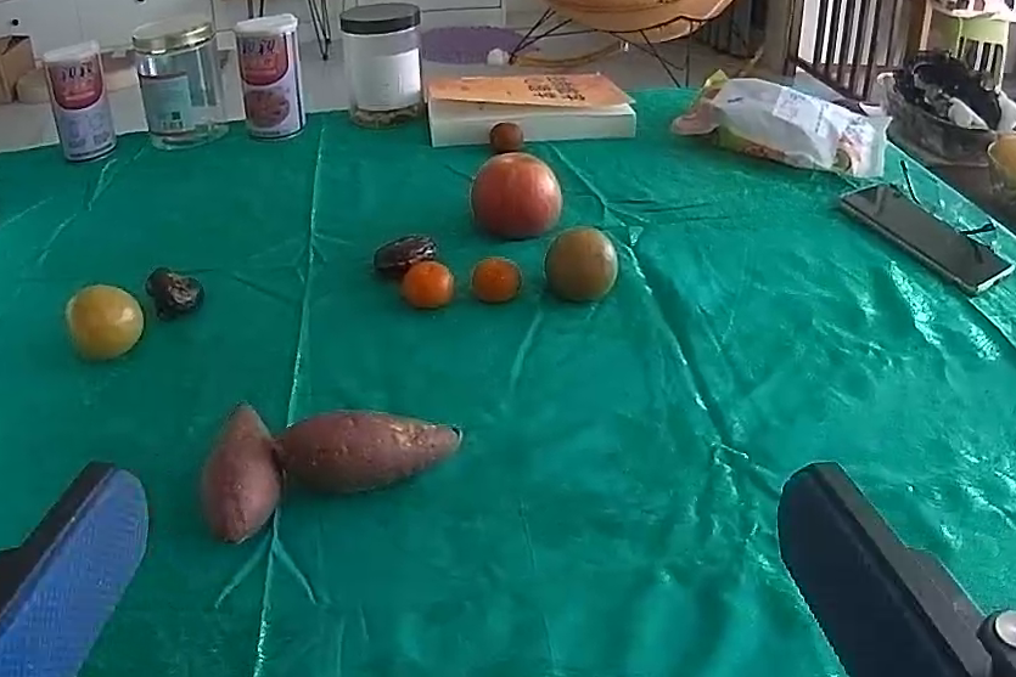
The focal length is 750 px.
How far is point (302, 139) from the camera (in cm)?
75.1
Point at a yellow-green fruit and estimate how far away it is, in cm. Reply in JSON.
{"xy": [105, 319], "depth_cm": 43.1}
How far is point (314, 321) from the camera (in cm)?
48.4
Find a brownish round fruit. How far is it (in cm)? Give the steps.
Location: (578, 269)
Edge pixels: (581, 227), (581, 302)
Span in pixels = 302 - 227 = 75 px
Physical span ≈ 4.9 cm
Distance = focal length × physical span / span in pixels = 750 × 4.9 / 75 = 49.0 cm
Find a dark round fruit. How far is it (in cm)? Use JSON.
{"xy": [416, 247], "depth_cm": 51.6}
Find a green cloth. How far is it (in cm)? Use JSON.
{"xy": [436, 659], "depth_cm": 27.6}
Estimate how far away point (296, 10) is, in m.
2.812
